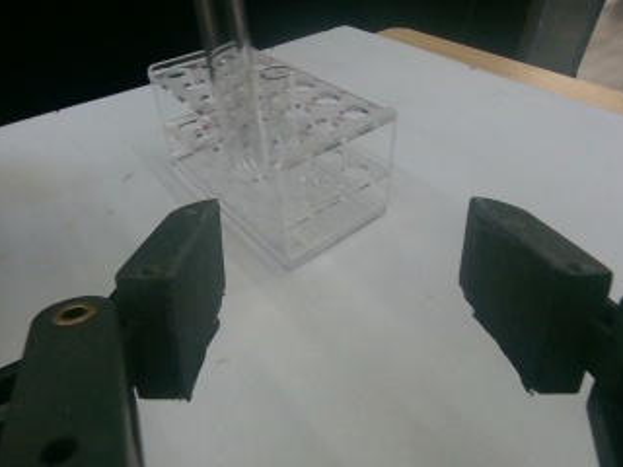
Query: Checking: how far is pixel [329, 51] from my camera right now?
Result: 0.50 meters
Query: What's the distance from my viewpoint to pixel [365, 119]?
Result: 0.23 meters
Query: Which one's nearer, pixel [294, 290] or pixel [544, 448]?
Result: pixel [544, 448]
Query: Does pixel [226, 146] sit beyond the 0.1 meters mark from the camera? True or false?
Result: true
